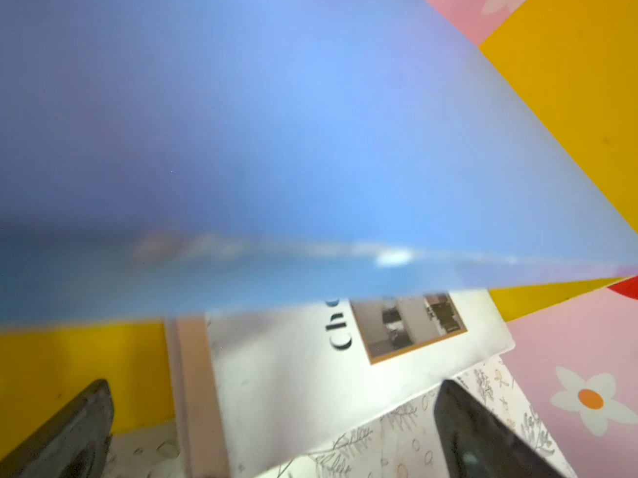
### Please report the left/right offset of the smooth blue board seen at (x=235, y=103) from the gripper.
left by 5 millimetres

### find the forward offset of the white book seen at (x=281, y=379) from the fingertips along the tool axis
23 millimetres

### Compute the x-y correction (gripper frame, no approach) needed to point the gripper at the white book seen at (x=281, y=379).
right by 3 millimetres, then down by 22 millimetres

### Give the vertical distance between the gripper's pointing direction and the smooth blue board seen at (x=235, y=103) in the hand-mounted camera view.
up by 79 millimetres

